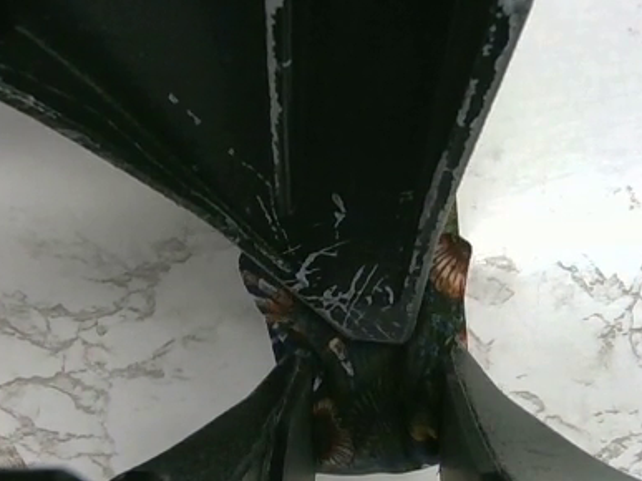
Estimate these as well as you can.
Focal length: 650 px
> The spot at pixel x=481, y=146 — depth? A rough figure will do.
15 centimetres
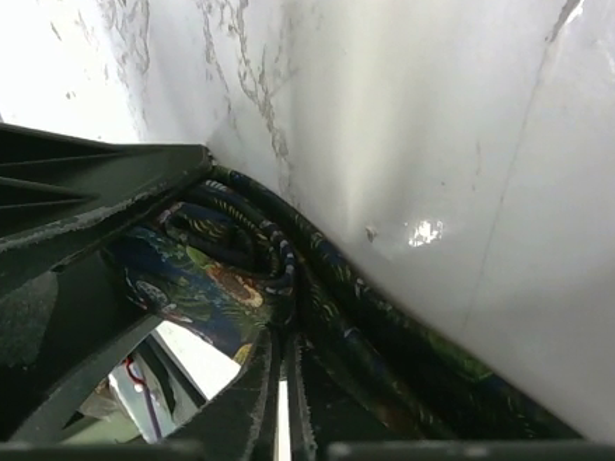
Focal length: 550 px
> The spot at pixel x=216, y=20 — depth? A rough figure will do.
13 centimetres
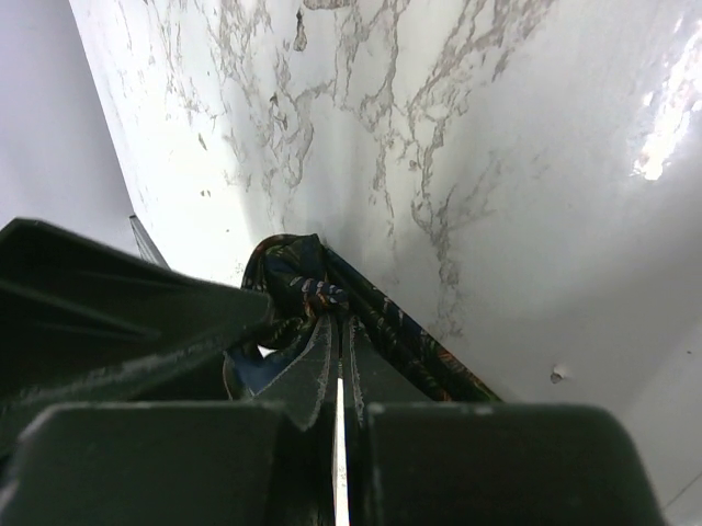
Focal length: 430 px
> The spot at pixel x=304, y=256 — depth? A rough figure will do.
15 centimetres
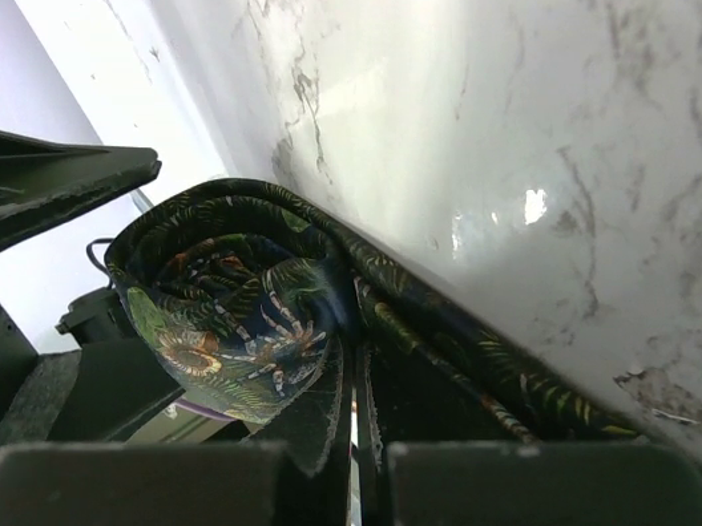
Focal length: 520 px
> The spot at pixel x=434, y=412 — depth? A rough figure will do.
9 centimetres
